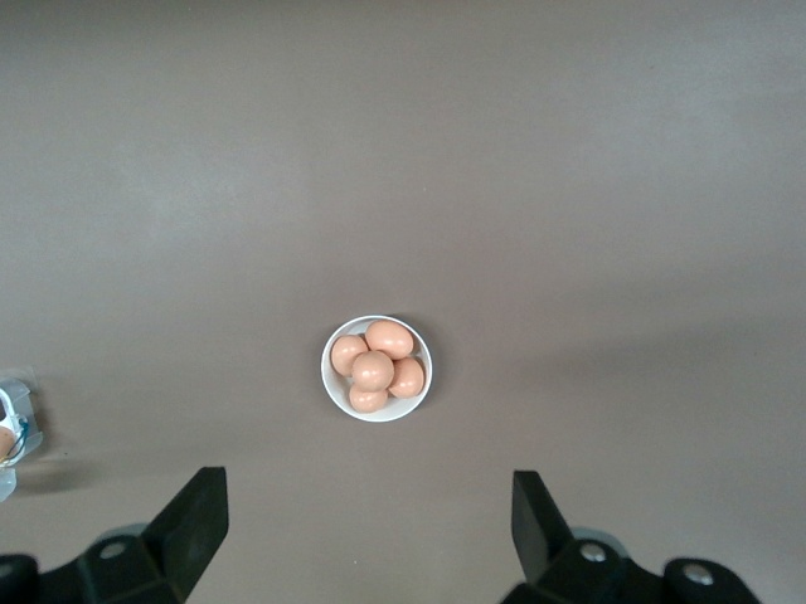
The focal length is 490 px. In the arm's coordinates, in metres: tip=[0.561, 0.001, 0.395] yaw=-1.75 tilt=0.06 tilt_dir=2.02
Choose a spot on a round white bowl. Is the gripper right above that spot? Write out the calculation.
Round white bowl: pixel (336, 384)
Going straight down, the gripper lands at: (409, 304)
Gap right in the picture: about -0.079 m
Gap up in the picture: about -0.083 m
Picture right, in the arm's axes = (cos(yaw), sin(yaw)) = (cos(-1.75), sin(-1.75)) = (-0.178, -0.984)
Picture up, in the arm's axes = (-sin(yaw), cos(yaw)) = (0.984, -0.178)
Move = gap right * picture right + gap up * picture up = -0.079 * (-0.178, -0.984) + (-0.083) * (0.984, -0.178) = (-0.068, 0.093) m
New position = tip + move = (0.561, 0.001) + (-0.068, 0.093) = (0.493, 0.094) m
Distance to move = sqrt((-0.068)^2 + 0.093^2) = 0.115 m
Lined up (within 0.02 m)? 0.115 >= 0.02, so no
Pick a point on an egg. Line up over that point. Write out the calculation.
Egg: pixel (387, 336)
Going straight down, the gripper lands at: (409, 304)
Gap right in the picture: about -0.022 m
Gap up in the picture: about -0.027 m
Picture right, in the arm's axes = (cos(yaw), sin(yaw)) = (cos(-1.75), sin(-1.75)) = (-0.178, -0.984)
Picture up, in the arm's axes = (-sin(yaw), cos(yaw)) = (0.984, -0.178)
Move = gap right * picture right + gap up * picture up = -0.022 * (-0.178, -0.984) + (-0.027) * (0.984, -0.178) = (-0.023, 0.026) m
New position = tip + move = (0.561, 0.001) + (-0.023, 0.026) = (0.538, 0.027) m
Distance to move = sqrt((-0.023)^2 + 0.026^2) = 0.035 m
Already lined up (within 0.02 m)? 0.035 >= 0.02, so no
